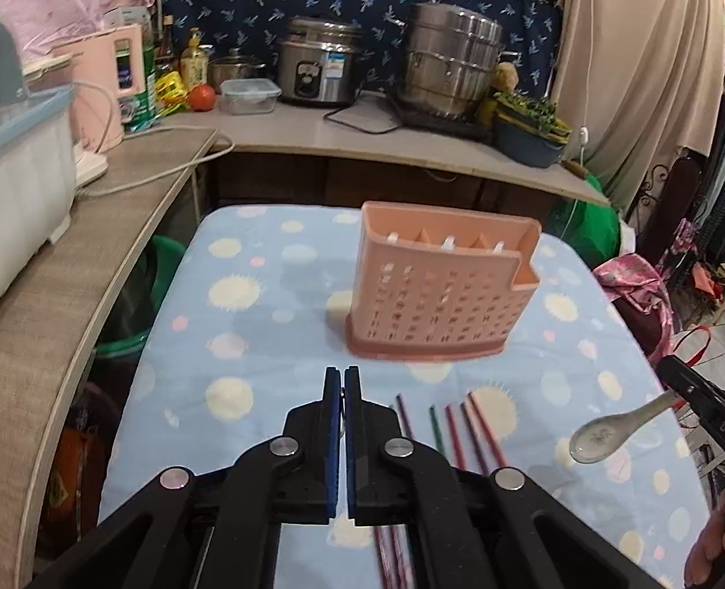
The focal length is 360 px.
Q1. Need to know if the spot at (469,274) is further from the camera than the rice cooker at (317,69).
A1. Nope

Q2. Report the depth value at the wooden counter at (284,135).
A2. About 28.1 inches

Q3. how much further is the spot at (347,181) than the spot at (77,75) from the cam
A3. About 18.6 inches

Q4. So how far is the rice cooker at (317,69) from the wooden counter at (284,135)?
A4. About 10.8 inches

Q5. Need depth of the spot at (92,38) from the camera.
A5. About 14.2 inches

